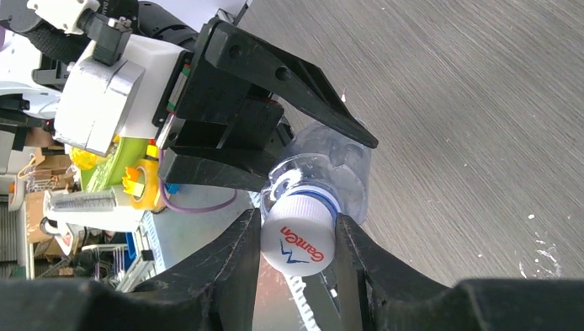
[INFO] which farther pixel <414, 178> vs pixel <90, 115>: Pixel <414, 178>
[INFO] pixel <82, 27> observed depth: 165 mm
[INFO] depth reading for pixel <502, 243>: 347 mm
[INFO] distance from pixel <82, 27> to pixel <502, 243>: 378 mm
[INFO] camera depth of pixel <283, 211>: 134 mm
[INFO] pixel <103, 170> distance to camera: 947 mm
